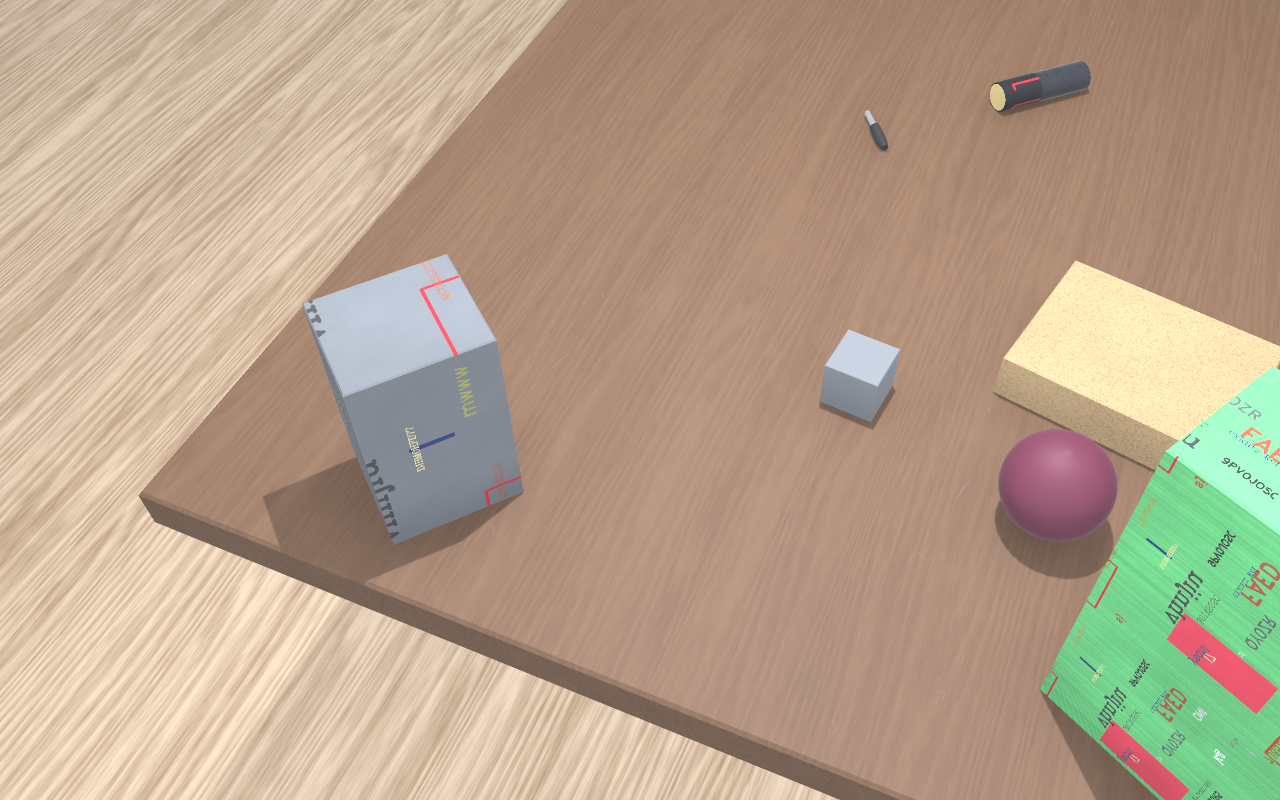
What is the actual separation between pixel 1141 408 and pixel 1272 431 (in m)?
0.211

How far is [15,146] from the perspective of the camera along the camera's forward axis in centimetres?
209.3

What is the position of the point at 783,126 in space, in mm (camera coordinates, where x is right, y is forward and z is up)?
(102, 824, 195)

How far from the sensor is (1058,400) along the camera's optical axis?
24.92 inches

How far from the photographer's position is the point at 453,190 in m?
0.788

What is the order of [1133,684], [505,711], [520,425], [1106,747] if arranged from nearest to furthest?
[1133,684], [1106,747], [520,425], [505,711]

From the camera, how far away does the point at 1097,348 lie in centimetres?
64.0

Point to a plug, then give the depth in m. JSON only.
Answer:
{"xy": [877, 132], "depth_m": 0.805}

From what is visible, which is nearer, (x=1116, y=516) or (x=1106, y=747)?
(x=1106, y=747)

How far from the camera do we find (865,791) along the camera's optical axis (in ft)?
1.714

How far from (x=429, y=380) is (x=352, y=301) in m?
0.059

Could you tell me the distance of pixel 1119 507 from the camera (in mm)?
608

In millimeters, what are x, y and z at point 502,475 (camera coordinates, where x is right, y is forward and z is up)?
(-72, 605, -40)

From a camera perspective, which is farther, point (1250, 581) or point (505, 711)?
point (505, 711)

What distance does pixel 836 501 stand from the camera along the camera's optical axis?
615 mm

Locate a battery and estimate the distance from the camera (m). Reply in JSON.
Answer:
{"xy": [1039, 86], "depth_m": 0.818}

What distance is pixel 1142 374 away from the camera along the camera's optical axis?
62.7cm

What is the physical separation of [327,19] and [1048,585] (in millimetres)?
2128

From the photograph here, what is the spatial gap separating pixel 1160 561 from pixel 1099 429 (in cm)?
20.9
